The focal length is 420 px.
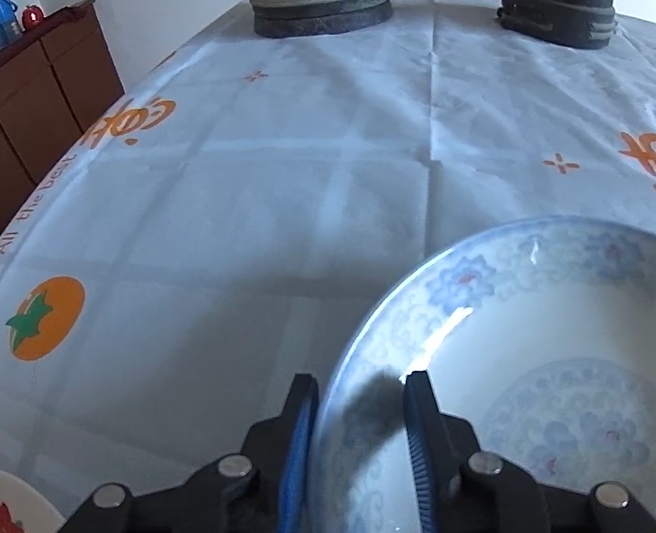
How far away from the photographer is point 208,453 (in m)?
0.133

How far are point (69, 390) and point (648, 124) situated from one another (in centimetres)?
39.1

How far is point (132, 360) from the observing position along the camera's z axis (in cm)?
16.2

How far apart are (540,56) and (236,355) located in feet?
1.155

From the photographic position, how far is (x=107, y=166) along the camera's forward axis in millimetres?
269

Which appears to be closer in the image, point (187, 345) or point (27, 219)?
point (187, 345)

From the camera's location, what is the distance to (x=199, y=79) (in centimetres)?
34.4

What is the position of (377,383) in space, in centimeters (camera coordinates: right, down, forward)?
(1.4, 3.5, 12.1)

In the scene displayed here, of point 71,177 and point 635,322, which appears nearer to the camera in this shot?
point 635,322

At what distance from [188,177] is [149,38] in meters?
2.107

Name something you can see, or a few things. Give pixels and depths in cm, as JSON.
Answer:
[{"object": "table", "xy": [304, 167], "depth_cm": 22.9}, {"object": "blue-patterned plate", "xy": [613, 346], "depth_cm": 12.8}]

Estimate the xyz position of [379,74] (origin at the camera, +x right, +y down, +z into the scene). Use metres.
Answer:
(0.038, -0.148, 0.298)

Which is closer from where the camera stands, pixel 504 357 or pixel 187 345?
pixel 504 357

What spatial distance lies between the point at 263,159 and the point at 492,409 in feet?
0.604

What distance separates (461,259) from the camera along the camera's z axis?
0.135 m

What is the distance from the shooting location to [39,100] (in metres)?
1.514

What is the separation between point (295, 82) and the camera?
1.005 feet

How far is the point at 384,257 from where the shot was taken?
18.0cm
